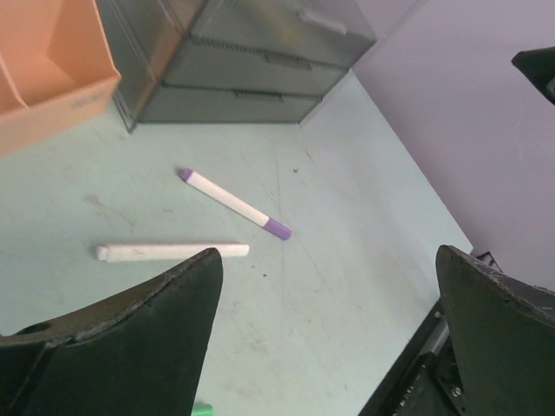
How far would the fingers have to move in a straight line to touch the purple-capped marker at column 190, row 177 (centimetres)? approx. 23.4 cm
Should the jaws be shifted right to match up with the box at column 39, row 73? nope
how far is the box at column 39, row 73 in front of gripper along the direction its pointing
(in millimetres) approx. 192 mm
